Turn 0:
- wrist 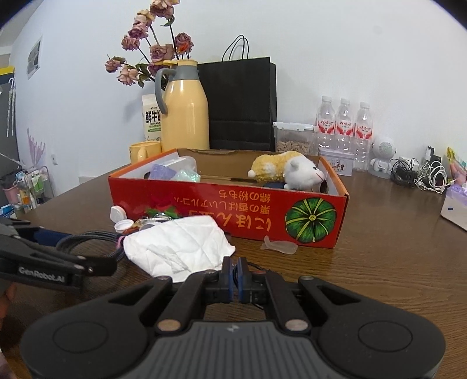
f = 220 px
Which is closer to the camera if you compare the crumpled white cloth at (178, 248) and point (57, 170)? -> the crumpled white cloth at (178, 248)
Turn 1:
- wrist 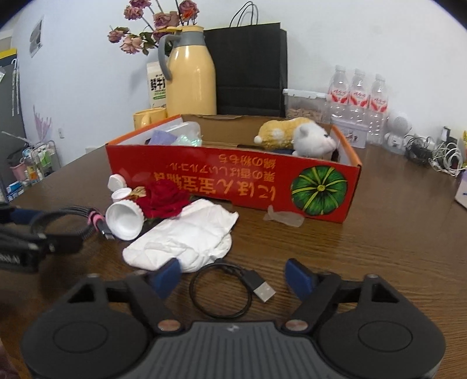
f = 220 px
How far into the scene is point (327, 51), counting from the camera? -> 477 mm
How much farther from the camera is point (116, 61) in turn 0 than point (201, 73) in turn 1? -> 101 mm
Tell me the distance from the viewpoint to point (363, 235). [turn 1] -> 205 mm
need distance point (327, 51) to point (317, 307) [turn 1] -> 707 mm
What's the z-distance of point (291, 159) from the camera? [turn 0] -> 347 mm
